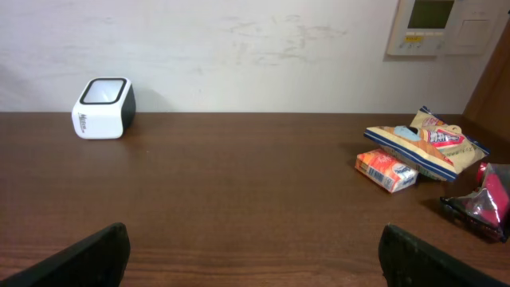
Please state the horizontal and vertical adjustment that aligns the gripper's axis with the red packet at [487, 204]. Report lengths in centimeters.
29.9 right, 13.7 down
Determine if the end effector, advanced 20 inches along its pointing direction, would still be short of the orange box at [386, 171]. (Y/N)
N
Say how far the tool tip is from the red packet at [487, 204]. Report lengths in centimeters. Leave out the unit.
38.3
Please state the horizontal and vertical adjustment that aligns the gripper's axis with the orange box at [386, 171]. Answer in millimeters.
197 right, 126 down
